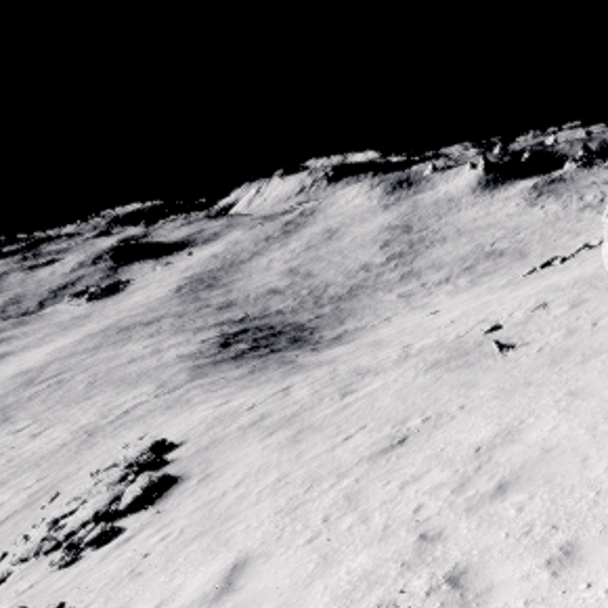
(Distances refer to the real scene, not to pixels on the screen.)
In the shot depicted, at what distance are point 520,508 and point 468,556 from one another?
111 centimetres

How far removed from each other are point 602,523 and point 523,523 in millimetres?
933

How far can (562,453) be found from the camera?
29.5 ft

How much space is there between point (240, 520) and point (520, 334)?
35.5ft

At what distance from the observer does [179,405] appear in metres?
30.9

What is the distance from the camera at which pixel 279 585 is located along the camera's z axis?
8211 millimetres

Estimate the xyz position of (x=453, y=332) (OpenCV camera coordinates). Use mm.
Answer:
(5893, 1351, 27016)

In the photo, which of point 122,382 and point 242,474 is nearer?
point 242,474

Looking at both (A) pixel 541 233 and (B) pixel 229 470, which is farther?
(A) pixel 541 233

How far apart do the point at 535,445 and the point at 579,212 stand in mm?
72233

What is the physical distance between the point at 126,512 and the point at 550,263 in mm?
33035

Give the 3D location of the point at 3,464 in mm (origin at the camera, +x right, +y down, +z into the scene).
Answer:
(-15693, 8442, 33443)

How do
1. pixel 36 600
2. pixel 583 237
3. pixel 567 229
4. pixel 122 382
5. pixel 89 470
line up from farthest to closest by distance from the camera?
pixel 567 229, pixel 583 237, pixel 122 382, pixel 89 470, pixel 36 600

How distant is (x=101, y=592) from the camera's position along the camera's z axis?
1131 cm

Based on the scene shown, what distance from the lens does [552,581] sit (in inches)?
233

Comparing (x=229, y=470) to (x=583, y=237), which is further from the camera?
(x=583, y=237)

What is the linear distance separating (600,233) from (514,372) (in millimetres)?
47962

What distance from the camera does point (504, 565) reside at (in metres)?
6.56

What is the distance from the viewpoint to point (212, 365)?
40.9m

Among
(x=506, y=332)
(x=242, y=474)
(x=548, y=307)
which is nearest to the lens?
(x=242, y=474)

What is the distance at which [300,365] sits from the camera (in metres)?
33.7

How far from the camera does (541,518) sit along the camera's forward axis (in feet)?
23.9

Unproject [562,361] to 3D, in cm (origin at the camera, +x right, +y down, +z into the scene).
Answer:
(531, 130, 1403)
